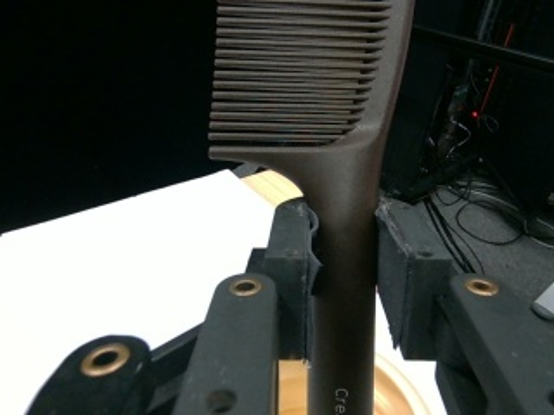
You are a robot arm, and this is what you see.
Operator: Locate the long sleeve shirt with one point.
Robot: The camera can't see the long sleeve shirt from here.
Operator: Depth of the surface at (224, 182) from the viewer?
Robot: 0.475 m
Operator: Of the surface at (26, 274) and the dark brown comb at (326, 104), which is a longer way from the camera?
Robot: the surface at (26, 274)
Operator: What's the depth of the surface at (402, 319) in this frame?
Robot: 0.075 m
